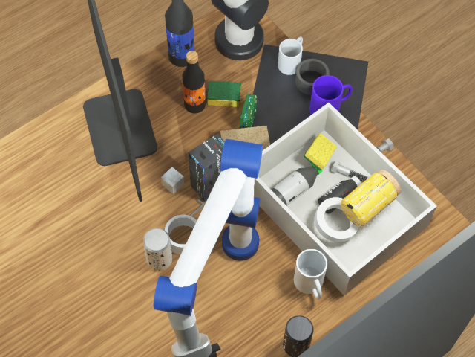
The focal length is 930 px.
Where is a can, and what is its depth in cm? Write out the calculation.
Location: (297, 335)
Endpoints: (284, 334), (311, 338)
Apparent size = sqrt((311 - 284)^2 + (338 - 334)^2) = 27 px
Physical size: about 6.4 cm
Depth = focal length * physical size / apparent size = 930 * 6.4 / 27 = 220.4 cm
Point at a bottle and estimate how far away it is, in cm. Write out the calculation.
Location: (194, 85)
Endpoints: (183, 82), (204, 81)
Apparent size = sqrt((204 - 183)^2 + (82 - 81)^2) = 21 px
Physical size: about 5.7 cm
Depth = focal length * physical size / apparent size = 930 * 5.7 / 21 = 252.4 cm
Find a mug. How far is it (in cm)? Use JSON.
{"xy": [328, 92], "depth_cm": 259.2}
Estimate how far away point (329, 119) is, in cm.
250.7
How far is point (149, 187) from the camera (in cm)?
248.5
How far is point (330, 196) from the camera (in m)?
2.416
